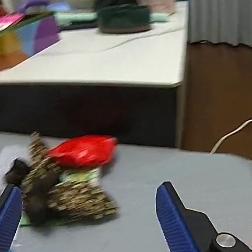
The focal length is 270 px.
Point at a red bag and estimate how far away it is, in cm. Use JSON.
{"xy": [83, 151], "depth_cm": 33.8}
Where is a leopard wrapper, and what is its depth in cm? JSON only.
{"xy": [70, 194], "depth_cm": 28.6}
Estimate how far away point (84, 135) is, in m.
0.413
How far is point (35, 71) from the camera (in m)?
0.441
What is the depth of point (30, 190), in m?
0.274
